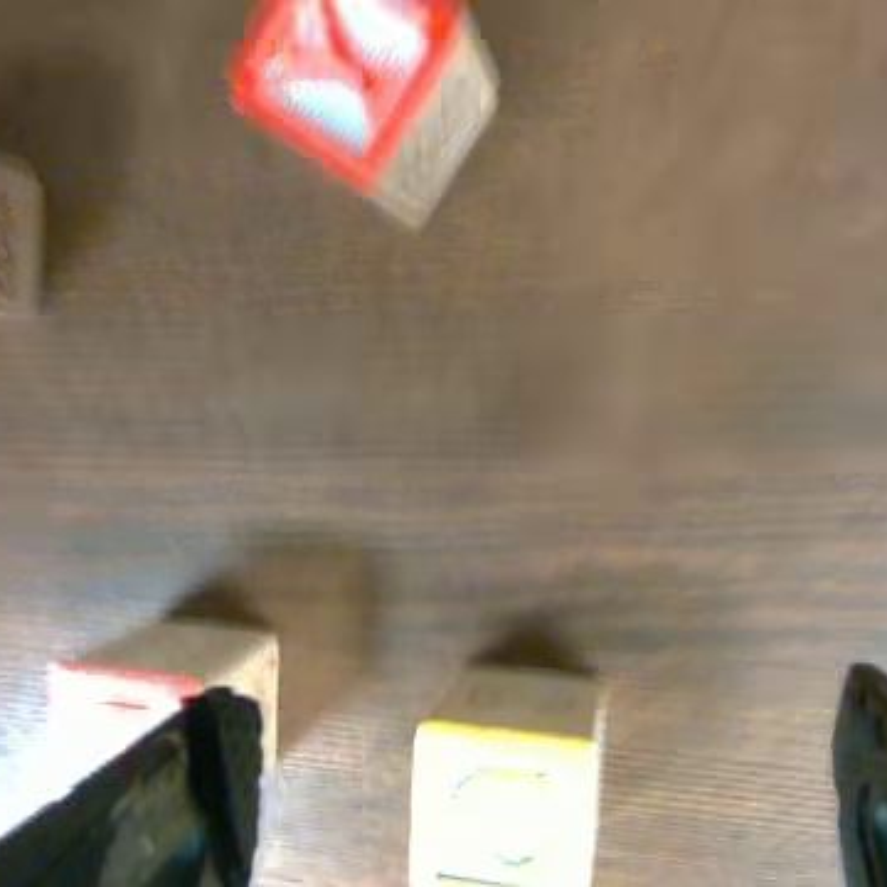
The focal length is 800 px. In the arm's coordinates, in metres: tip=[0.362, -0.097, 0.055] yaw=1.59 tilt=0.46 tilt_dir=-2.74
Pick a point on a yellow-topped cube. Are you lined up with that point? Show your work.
Yellow-topped cube: pixel (511, 735)
Spot straight below the gripper: (573, 608)
Gap right in the picture ≈ -0.006 m
Gap up in the picture ≈ -0.015 m
Picture right, in the arm's axes = (cos(yaw), sin(yaw)) = (cos(1.59), sin(1.59)) = (-0.019, 1.000)
Picture up, in the arm's axes = (-sin(yaw), cos(yaw)) = (-1.000, -0.019)
Move = gap right · picture right + gap up · picture up = -0.006 · (-0.019, 1.000) + (-0.015) · (-1.000, -0.019) = (0.015, -0.006) m
New position = tip + move = (0.362, -0.097) + (0.015, -0.006) = (0.377, -0.103) m
Length of the move = √(0.015² + (-0.006)²) = 0.016 m
Lined up (within 0.02 m)? 0.016 < 0.02, so yes
